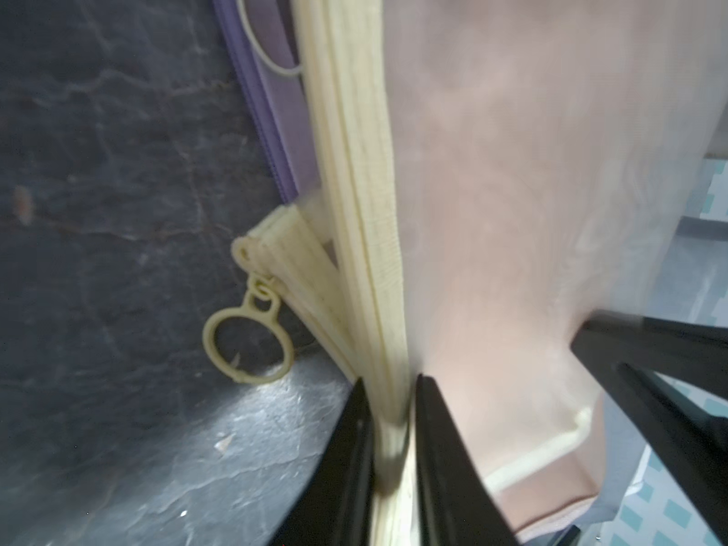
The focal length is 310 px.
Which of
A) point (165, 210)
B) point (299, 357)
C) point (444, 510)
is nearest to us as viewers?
point (444, 510)

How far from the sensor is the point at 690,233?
161 millimetres

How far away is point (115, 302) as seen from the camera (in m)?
0.074

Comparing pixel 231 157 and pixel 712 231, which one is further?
pixel 712 231

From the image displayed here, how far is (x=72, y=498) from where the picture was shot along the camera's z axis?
0.264ft

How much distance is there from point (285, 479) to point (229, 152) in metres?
0.103

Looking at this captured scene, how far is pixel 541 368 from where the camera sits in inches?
4.58

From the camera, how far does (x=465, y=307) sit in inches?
3.68

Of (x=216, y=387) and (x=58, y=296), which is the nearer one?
(x=58, y=296)

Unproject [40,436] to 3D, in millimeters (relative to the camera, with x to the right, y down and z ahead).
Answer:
(-70, 33, 74)

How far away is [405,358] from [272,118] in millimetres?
69

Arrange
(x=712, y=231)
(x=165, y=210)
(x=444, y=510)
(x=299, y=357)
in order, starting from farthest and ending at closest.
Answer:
1. (x=712, y=231)
2. (x=299, y=357)
3. (x=165, y=210)
4. (x=444, y=510)

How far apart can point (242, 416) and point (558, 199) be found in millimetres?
114

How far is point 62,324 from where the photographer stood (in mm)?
71

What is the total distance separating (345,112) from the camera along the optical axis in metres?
0.061

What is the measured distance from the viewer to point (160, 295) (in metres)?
0.078

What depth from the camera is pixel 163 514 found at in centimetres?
9.3

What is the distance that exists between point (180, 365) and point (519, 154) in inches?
4.00

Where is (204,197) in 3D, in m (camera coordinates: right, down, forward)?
(-0.038, -0.017, 0.077)

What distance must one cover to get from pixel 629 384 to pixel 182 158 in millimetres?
152

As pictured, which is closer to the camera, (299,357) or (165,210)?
(165,210)

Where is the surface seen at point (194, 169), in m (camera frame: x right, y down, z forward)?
(-0.039, -0.023, 0.075)

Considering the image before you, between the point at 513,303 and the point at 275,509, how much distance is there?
109 mm
